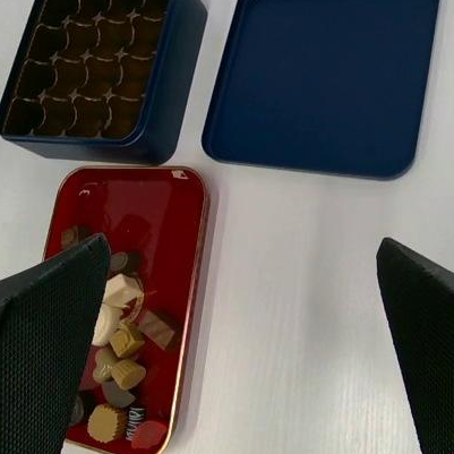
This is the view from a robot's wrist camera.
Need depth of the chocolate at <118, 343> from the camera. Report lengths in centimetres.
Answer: ~37cm.
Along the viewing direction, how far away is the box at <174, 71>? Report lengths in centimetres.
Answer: ~41cm.
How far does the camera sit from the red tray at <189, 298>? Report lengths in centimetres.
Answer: ~36cm.
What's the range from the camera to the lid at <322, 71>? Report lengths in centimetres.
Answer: ~39cm.
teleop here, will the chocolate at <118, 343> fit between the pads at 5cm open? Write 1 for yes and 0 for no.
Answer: 1
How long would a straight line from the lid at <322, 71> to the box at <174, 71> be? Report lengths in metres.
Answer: ~0.13m.
